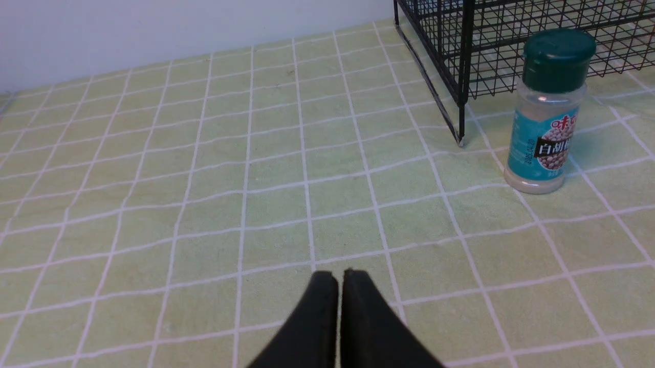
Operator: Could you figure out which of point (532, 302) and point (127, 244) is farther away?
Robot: Point (127, 244)
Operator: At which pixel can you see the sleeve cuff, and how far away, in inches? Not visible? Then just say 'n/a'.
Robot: n/a
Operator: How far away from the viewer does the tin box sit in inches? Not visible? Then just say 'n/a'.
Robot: n/a
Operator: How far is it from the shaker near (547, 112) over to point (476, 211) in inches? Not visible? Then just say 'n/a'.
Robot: 3.1 in
